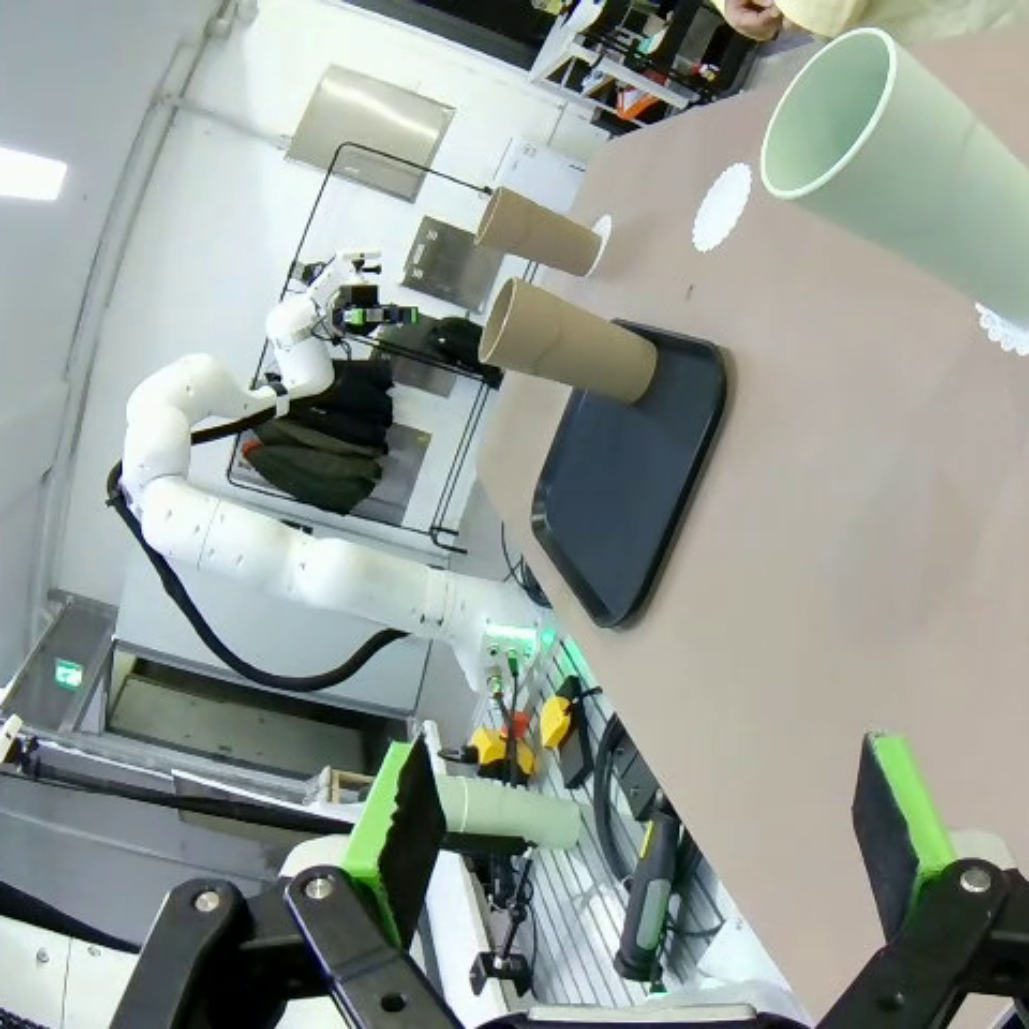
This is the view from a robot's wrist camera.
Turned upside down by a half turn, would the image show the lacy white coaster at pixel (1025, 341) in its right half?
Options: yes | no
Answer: no
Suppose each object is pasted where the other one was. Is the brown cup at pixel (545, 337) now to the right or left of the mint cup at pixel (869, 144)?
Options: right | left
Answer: right
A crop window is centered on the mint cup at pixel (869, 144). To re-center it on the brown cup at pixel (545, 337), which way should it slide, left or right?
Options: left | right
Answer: left
